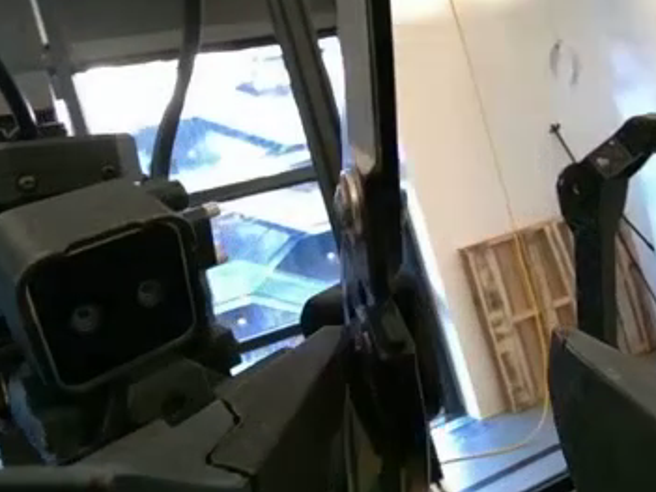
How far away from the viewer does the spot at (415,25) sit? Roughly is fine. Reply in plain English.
I'd say 10ft.
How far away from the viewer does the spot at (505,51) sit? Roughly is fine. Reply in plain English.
I'd say 11ft.
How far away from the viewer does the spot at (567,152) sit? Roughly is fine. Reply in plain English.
I'd say 11ft.
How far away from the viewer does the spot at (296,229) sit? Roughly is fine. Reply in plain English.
I'd say 11ft.
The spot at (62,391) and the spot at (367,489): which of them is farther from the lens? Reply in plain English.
I think the spot at (62,391).
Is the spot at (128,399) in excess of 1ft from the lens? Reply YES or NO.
NO.
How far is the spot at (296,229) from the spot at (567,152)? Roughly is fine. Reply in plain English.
That's roughly 5ft.
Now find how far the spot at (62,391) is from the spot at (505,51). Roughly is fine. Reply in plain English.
11ft
